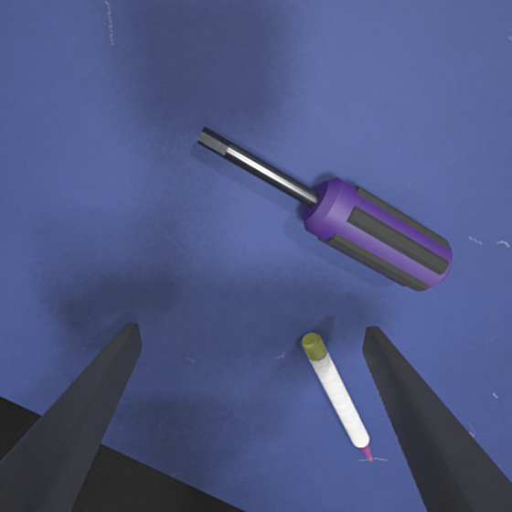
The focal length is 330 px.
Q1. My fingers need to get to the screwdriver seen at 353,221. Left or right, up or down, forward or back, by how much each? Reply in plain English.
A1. To get to the screwdriver seen at 353,221: 3 centimetres right, 5 centimetres up and 0 centimetres forward.

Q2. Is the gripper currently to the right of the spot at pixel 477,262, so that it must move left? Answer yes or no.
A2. no

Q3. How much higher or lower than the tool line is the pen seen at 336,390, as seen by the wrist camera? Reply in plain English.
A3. Move 5 centimetres down.

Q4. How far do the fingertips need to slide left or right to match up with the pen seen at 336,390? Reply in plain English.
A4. My estimate is 4 centimetres right.

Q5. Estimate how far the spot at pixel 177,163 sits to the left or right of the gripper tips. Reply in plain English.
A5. That's 3 centimetres left.

